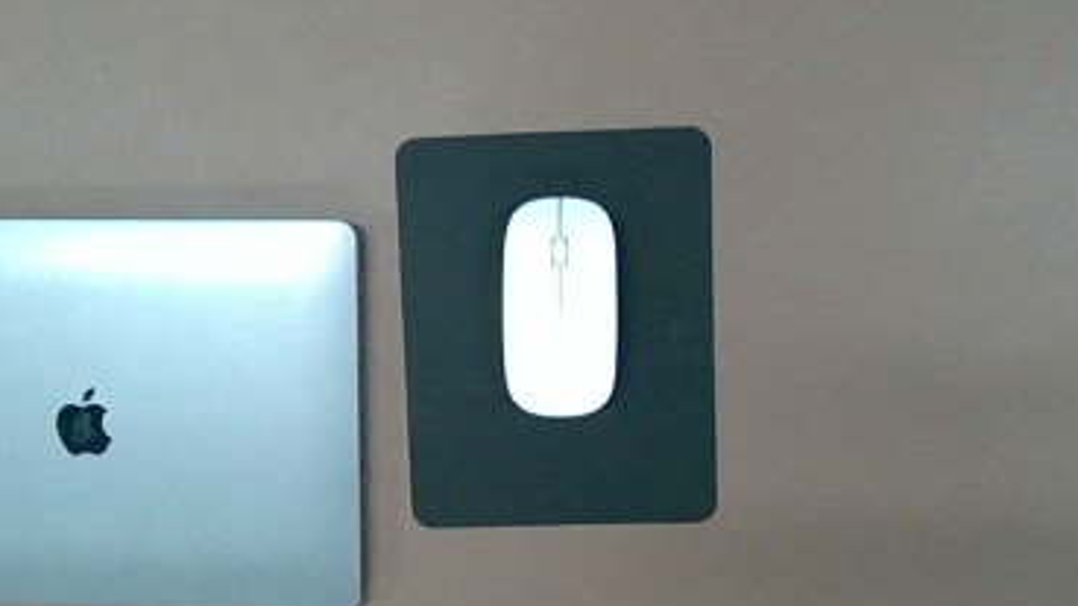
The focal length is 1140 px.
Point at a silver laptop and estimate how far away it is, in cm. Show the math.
Pixel: (80, 411)
Edge pixels: (83, 221), (83, 601)
Span in the image = 601 - 221 = 380 px
True span: about 20.9 cm
Distance from the camera = focal length * true span / span in the image = 1140 * 20.9 / 380 = 62.7 cm
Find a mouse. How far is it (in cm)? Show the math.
Pixel: (560, 235)
Edge pixels: (559, 197), (559, 417)
Span in the image = 417 - 197 = 220 px
True span: about 11.3 cm
Distance from the camera = focal length * true span / span in the image = 1140 * 11.3 / 220 = 58.6 cm
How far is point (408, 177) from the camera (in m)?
0.598
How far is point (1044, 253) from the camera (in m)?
0.587
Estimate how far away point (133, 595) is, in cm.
62.6
